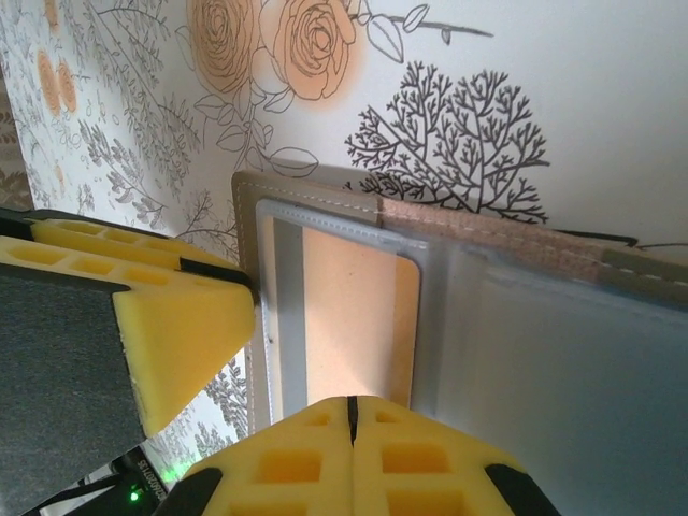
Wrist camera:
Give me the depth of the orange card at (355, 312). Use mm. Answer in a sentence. The distance from the camera to the orange card at (355, 312) is 104 millimetres.
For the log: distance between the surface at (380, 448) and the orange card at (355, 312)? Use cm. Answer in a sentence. Measured point to point, the surface at (380, 448) and the orange card at (355, 312) are 4.1 centimetres apart.
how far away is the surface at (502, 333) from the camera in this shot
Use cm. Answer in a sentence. The surface at (502, 333) lies at roughly 7.8 centimetres from the camera.
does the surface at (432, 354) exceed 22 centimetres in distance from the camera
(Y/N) N
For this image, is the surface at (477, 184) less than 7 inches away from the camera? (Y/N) Y
